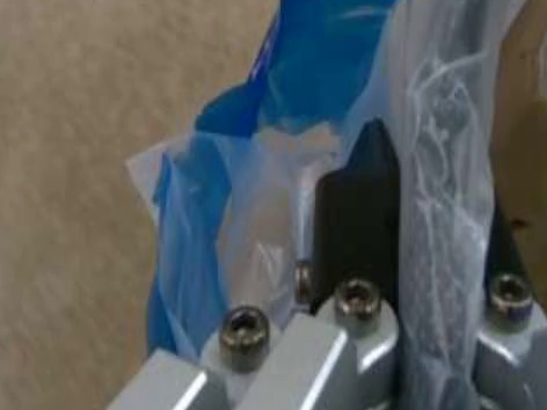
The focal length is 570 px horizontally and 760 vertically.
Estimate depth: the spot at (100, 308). roughly 0.41 metres
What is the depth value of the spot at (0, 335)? roughly 0.40 metres
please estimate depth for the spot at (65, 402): roughly 0.40 metres
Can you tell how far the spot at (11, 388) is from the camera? roughly 0.40 metres
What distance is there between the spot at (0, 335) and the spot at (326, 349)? roughly 0.37 metres
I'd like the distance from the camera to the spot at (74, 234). roughly 0.42 metres
